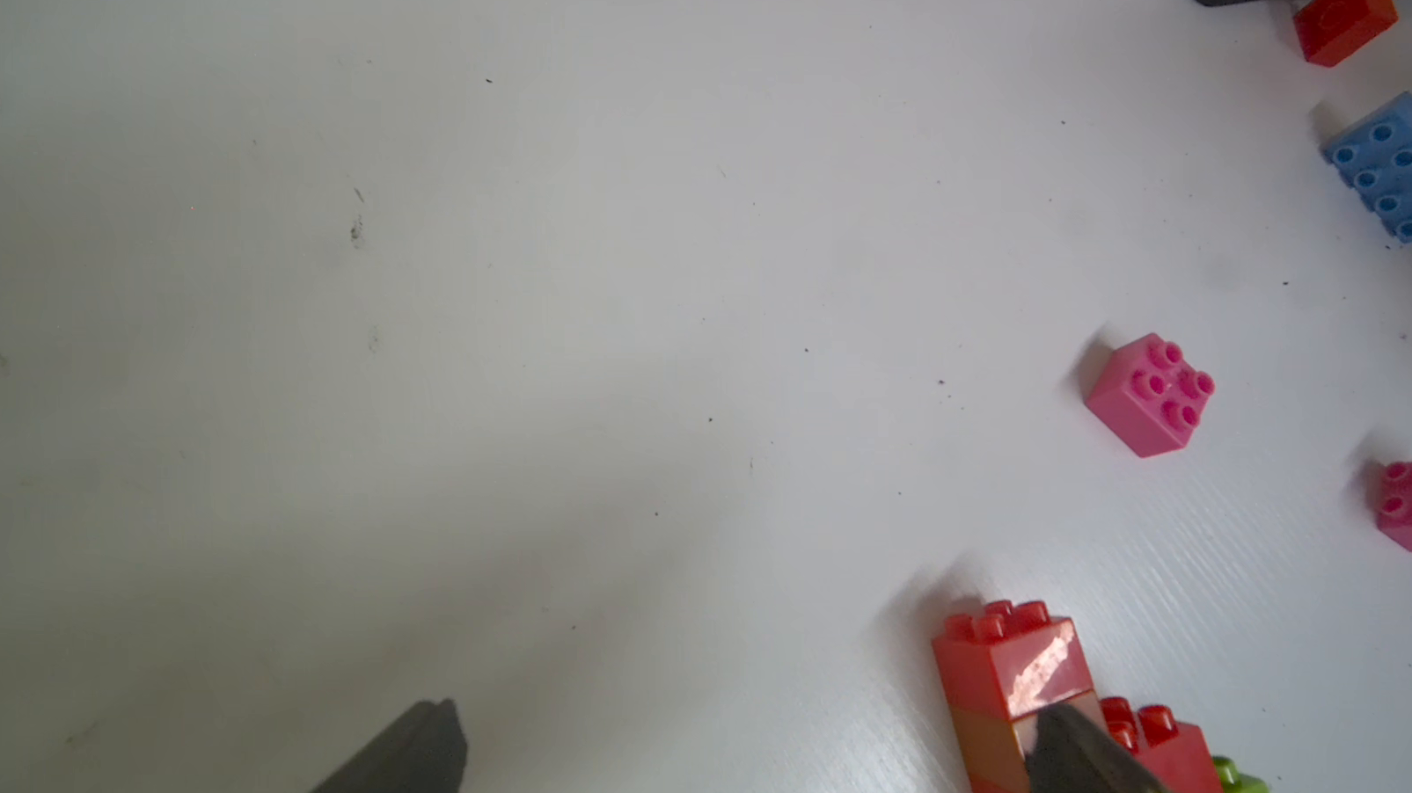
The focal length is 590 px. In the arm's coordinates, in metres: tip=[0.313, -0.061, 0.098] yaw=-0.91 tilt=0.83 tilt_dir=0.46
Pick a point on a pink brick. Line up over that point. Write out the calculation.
Pink brick: at (1149, 396)
Spot straight below the gripper: (682, 683)
Error right in the picture ~ 0.168 m
Error up in the picture ~ 0.090 m
Picture right, in the arm's axes = (cos(yaw), sin(yaw)) = (cos(-0.91), sin(-0.91)) = (0.614, -0.790)
Picture up, in the arm's axes = (-sin(yaw), cos(yaw)) = (0.790, 0.614)
Move = error right * picture right + error up * picture up = 0.168 * (0.614, -0.790) + 0.090 * (0.790, 0.614) = (0.174, -0.077) m
New position = tip + move = (0.313, -0.061) + (0.174, -0.077) = (0.487, -0.138) m
Distance to move = sqrt(0.174**2 + (-0.077)**2) = 0.190 m
Lined up before the move (within 0.02 m)? 0.190 >= 0.02, so no
